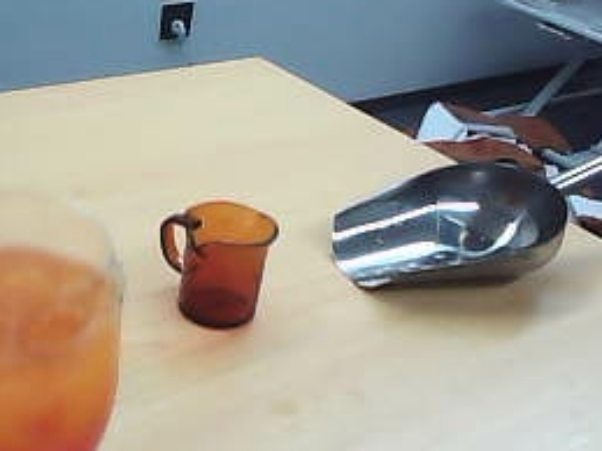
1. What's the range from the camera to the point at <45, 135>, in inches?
I'd estimate 33.4 in.
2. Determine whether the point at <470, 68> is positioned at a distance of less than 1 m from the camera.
Nope.
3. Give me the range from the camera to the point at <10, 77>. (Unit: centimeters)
That's 223.9 cm.
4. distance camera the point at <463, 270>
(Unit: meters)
Somewhere near 0.731 m.
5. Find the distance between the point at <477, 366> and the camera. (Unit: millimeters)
Roughly 661 mm from the viewpoint.
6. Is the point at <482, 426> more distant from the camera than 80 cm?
Nope.
